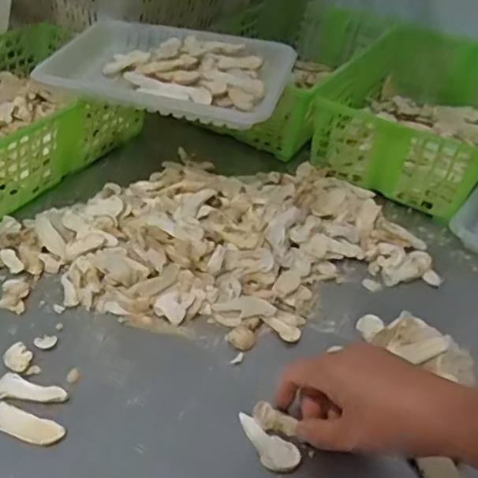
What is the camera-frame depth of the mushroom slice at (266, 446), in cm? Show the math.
Opposite edges: (239, 420), (301, 459)
Physical span parallel to the image plane ≈ 5.6 cm
Apparent span = √((301 - 239)² + (459 - 420)²) = 73 px
Focal length ≈ 600 px
Depth = focal length × physical span / apparent span = 600 × 5.6 / 73 = 46.0 cm
